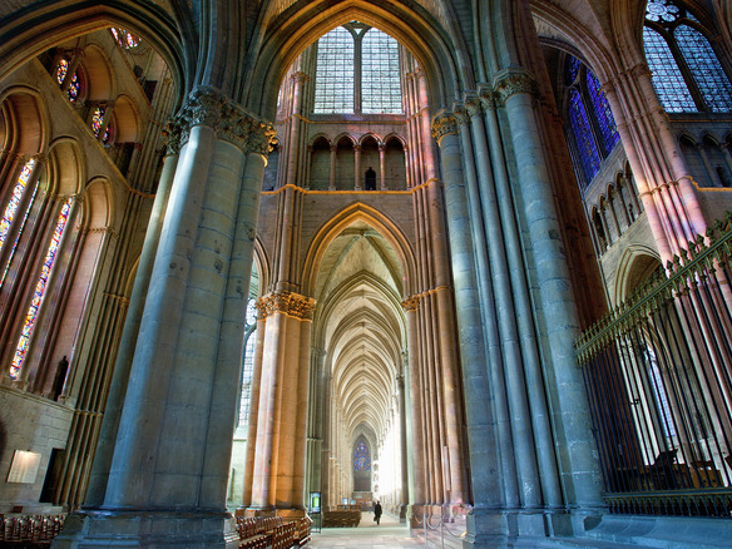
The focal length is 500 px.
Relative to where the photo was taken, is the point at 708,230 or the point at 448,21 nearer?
the point at 708,230

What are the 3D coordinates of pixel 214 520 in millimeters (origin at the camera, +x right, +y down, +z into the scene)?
(-1853, 3022, 6114)

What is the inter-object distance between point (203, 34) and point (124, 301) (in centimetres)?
1114

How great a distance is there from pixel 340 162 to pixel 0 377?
42.7ft

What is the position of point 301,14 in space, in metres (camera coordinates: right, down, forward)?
(-1.32, -5.30, 10.16)

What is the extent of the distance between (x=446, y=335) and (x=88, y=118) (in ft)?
44.0

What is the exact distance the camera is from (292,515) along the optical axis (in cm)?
1333

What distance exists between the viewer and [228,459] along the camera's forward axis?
6.61 meters

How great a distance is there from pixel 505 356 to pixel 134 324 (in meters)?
5.37

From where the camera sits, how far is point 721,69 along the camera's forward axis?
19686 mm

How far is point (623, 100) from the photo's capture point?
603 inches

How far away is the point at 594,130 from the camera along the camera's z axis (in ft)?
68.6

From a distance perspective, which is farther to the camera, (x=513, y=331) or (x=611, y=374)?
(x=513, y=331)

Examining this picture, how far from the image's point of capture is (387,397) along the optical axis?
41.2m

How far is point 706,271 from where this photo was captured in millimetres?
3972

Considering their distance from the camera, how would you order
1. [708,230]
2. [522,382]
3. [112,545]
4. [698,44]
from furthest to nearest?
[698,44], [522,382], [112,545], [708,230]

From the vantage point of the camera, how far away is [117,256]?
1736cm

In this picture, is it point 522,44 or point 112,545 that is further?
point 522,44

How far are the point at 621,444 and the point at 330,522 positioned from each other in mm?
15656

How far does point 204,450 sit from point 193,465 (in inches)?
10.8

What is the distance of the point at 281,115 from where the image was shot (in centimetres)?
1998

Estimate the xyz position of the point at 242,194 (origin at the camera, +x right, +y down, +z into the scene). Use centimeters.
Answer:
(-201, -130, 812)

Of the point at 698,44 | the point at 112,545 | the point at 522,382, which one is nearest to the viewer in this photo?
the point at 112,545
